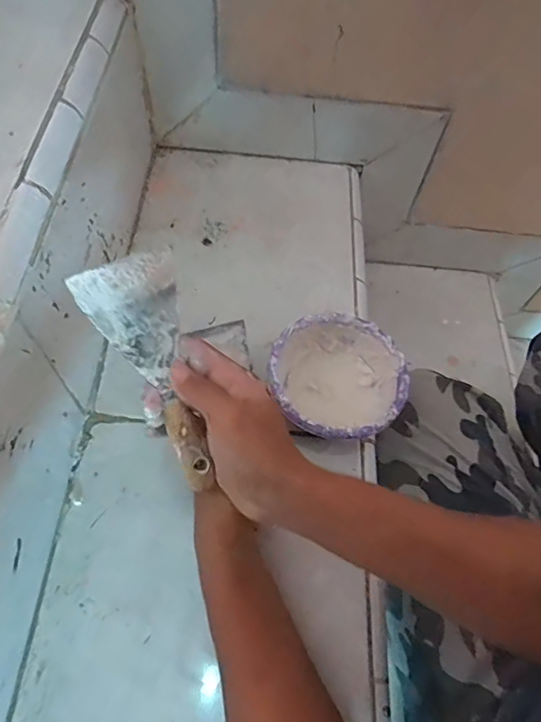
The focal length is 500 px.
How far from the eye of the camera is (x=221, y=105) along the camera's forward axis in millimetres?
629

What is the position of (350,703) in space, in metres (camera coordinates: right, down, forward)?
(0.060, 0.260, 0.381)

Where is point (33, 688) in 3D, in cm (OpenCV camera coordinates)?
(-17.4, 24.1, 36.9)

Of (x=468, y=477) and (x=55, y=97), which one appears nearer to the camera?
(x=55, y=97)

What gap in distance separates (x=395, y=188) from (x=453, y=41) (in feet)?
0.686

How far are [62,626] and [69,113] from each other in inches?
16.50

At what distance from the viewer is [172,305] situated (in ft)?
1.145

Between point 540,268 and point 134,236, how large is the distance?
66.6 cm

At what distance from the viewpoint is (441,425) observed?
530 mm

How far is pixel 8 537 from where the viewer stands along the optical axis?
1.152 ft

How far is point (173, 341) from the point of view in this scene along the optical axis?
353 mm

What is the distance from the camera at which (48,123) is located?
1.355ft

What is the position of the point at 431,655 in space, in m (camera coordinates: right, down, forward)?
(0.145, 0.266, 0.453)

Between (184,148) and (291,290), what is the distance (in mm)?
266

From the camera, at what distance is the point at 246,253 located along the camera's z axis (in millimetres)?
603

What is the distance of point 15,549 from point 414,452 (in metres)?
0.370

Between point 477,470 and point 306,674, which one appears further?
point 477,470

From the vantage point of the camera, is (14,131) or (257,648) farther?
(14,131)

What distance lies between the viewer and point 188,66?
590 mm

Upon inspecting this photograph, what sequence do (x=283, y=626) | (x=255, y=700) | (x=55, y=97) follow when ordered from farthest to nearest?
(x=55, y=97) → (x=283, y=626) → (x=255, y=700)

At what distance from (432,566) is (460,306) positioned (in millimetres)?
608

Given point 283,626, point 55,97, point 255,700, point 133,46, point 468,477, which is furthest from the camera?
point 133,46

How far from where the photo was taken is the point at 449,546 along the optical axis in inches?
12.52
